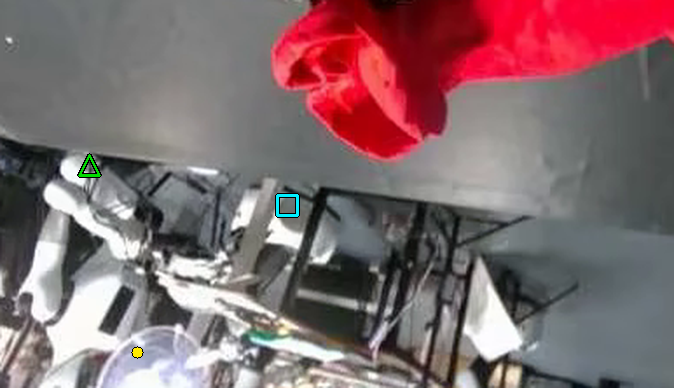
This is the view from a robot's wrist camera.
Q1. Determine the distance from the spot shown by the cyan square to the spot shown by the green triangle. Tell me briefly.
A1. Roughly 1.259 metres.

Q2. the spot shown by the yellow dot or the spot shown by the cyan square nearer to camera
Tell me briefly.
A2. The spot shown by the yellow dot is closer to the camera.

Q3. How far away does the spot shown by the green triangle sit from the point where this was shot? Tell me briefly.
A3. 1.854 metres, roughly.

